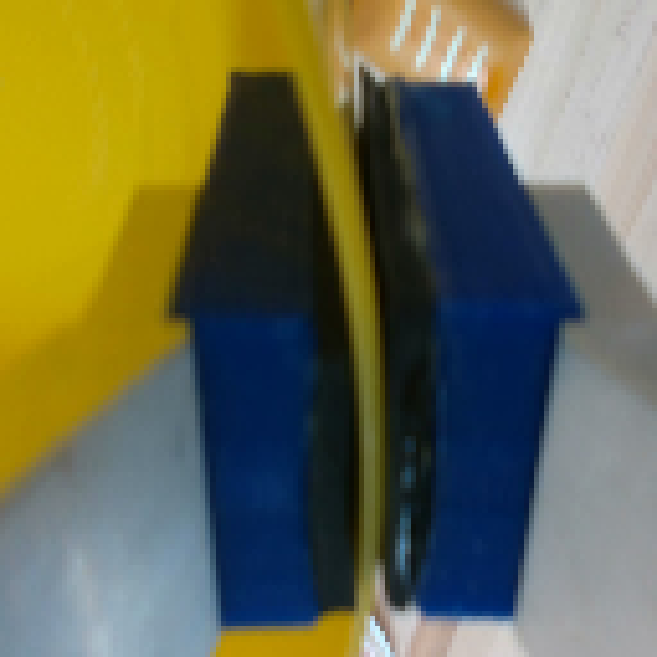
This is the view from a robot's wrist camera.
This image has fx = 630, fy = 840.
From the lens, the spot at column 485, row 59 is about 33.5 cm away.
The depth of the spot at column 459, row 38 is 33.2 cm.
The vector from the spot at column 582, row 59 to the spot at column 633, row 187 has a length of 6.8 cm.
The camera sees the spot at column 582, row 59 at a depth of 35.3 cm.
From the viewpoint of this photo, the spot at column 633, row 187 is 37.8 cm away.
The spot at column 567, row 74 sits 35.6 cm from the camera.
